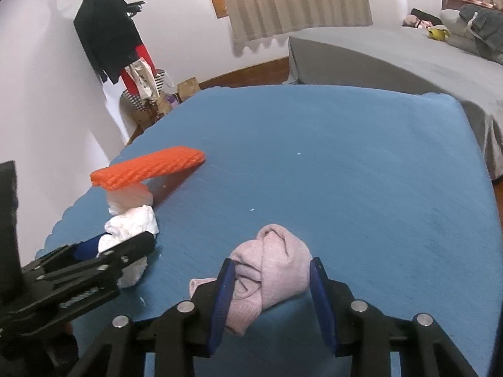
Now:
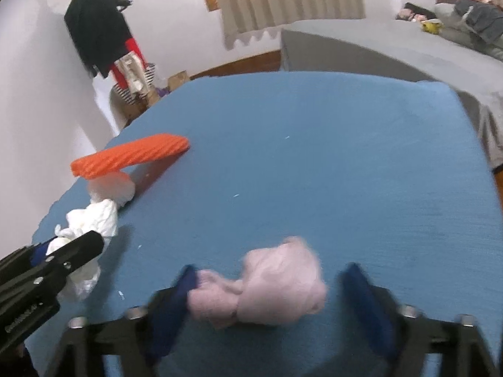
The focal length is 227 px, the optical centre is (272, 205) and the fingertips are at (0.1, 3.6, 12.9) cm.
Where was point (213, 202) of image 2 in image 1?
[231, 215]
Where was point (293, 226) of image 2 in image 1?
[306, 236]
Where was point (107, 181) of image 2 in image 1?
[127, 192]
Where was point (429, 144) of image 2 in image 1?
[434, 158]
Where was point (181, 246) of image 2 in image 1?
[204, 254]
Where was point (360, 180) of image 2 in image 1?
[367, 194]
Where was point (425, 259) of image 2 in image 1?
[425, 270]
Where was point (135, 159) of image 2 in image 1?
[154, 172]
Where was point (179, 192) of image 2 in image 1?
[197, 205]
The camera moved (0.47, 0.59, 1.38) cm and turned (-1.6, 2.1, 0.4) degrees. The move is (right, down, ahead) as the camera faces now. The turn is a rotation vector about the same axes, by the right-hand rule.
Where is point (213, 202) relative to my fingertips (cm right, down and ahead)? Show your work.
Match in image 1: (231, 215)
Lens distortion: small
With the camera's turn undone = (231, 215) rotated by (1.6, -2.1, -0.4) degrees = (222, 209)
Disparity in x = 222 - 213 = 9 px, too small to triangulate
Estimated depth ~ 17.7 cm
Right of the camera = (x - centre x) * depth / focal length = (213 - 272) * 17.7 / 227 = -4.6 cm
Down from the camera = (y - centre y) * depth / focal length = (202 - 205) * 17.7 / 227 = -0.2 cm
Offset = (right, down, depth) - fingertips = (-4.6, -0.2, 17.7) - (0.1, 3.6, 12.9) = (-4.7, -3.8, 4.8) cm
Between the fingers? no
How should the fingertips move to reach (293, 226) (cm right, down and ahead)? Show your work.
Match in image 1: (306, 236)
Lens distortion: small
With the camera's turn undone = (306, 236) rotated by (1.6, -2.1, -0.4) degrees = (298, 229)
Disparity in x = 298 - 293 = 5 px, too small to triangulate
Estimated depth ~ 14.8 cm
Right of the camera = (x - centre x) * depth / focal length = (293 - 272) * 14.8 / 227 = 1.4 cm
Down from the camera = (y - centre y) * depth / focal length = (226 - 205) * 14.8 / 227 = 1.4 cm
Offset = (right, down, depth) - fingertips = (1.4, 1.4, 14.8) - (0.1, 3.6, 12.9) = (1.3, -2.2, 1.9) cm
Between the fingers? no
